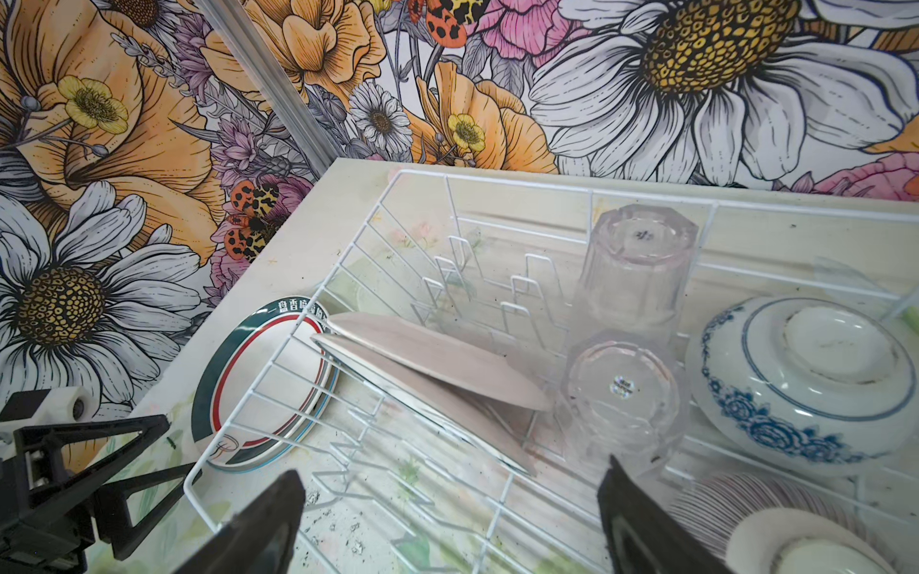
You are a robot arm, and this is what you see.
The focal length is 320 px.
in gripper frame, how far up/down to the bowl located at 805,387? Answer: The up/down offset of the bowl located at 805,387 from the tool axis, in the tool frame, is 3.3 cm down.
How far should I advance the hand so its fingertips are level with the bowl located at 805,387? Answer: Close to 7.9 cm.
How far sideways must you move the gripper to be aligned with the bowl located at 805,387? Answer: Roughly 20.4 cm to the right for the bowl located at 805,387.
